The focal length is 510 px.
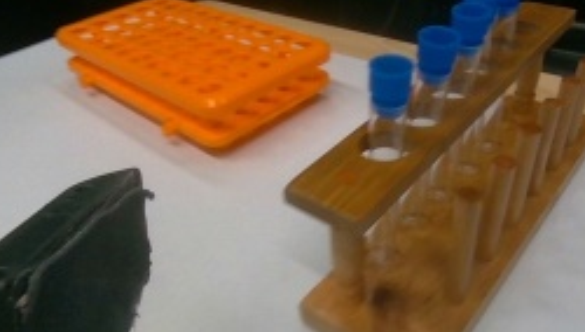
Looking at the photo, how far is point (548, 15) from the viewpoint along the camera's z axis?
306 millimetres

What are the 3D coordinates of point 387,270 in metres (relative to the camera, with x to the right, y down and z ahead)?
(0.046, 0.051, 0.246)

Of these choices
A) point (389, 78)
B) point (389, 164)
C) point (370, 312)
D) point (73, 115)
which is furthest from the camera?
point (73, 115)

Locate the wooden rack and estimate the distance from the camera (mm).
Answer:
[457, 202], 196 mm

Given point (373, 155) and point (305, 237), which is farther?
point (305, 237)

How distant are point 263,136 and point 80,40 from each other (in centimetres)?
20.1

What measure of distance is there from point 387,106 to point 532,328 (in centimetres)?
13.0

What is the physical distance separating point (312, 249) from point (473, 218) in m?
0.109

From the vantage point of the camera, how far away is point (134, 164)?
37.2cm

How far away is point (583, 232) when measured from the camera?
0.269m

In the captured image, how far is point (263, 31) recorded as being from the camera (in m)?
0.436

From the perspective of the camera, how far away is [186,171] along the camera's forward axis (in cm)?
35.8

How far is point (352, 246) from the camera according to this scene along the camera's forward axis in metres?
0.207

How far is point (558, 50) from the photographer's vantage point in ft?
5.966

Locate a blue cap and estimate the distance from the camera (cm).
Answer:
(391,83), 17.5 cm

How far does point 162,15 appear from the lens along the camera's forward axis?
0.492m

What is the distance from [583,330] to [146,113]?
1.085 ft

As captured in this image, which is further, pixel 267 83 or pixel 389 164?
pixel 267 83

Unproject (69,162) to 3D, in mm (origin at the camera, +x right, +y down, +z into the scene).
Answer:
(-164, -3, 383)
